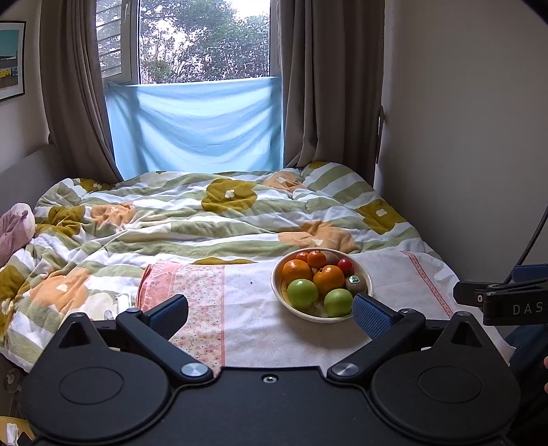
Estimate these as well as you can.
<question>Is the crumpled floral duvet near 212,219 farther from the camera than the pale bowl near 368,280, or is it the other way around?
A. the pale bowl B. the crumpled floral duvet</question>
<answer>B. the crumpled floral duvet</answer>
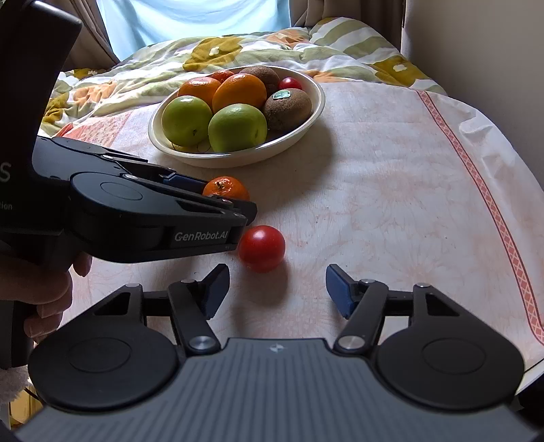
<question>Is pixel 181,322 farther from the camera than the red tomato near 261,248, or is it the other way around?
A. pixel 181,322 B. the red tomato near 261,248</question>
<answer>B. the red tomato near 261,248</answer>
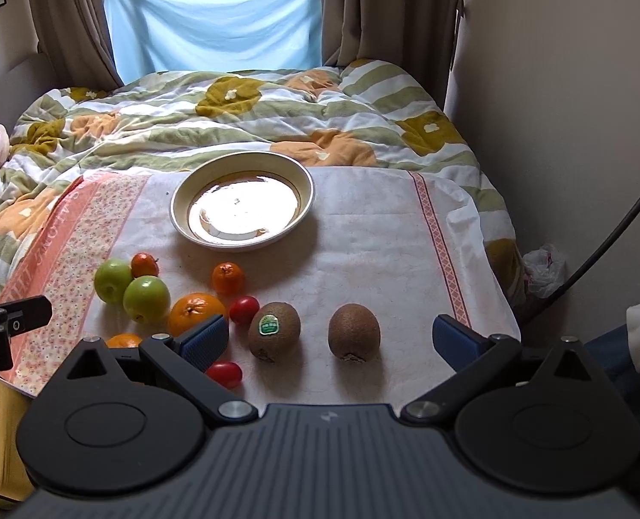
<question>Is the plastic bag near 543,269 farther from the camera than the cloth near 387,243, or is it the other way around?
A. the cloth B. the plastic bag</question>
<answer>B. the plastic bag</answer>
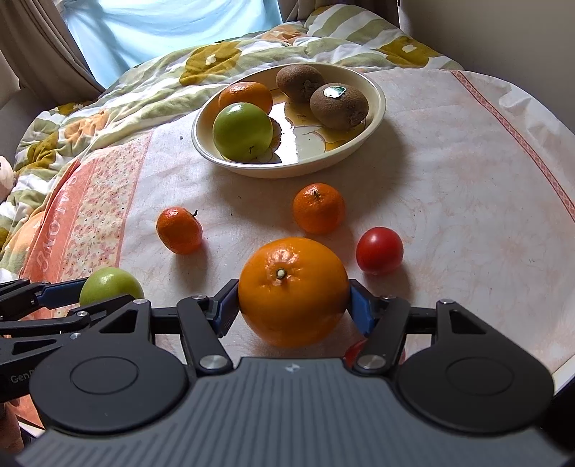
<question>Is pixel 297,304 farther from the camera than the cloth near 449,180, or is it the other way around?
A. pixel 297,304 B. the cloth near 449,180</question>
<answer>B. the cloth near 449,180</answer>
